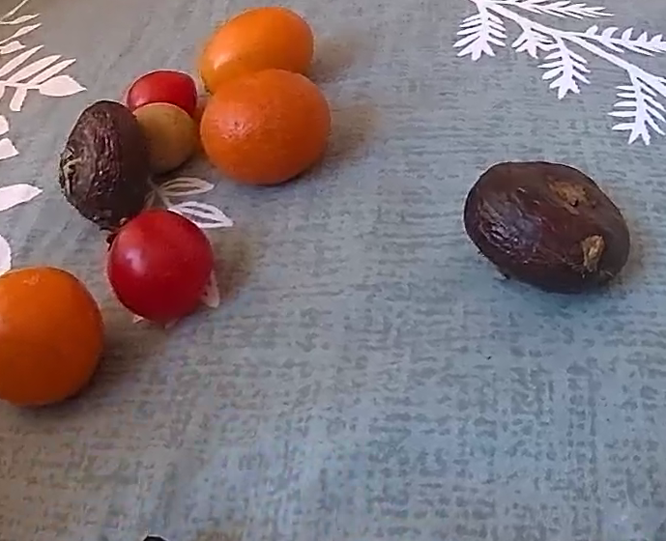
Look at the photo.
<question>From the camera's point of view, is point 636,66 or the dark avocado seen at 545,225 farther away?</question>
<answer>Point 636,66.</answer>
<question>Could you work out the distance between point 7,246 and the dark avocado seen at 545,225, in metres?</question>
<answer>0.187 meters.</answer>
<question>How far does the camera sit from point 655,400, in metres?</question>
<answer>0.115 meters.</answer>
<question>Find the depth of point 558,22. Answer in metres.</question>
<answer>0.231 meters.</answer>
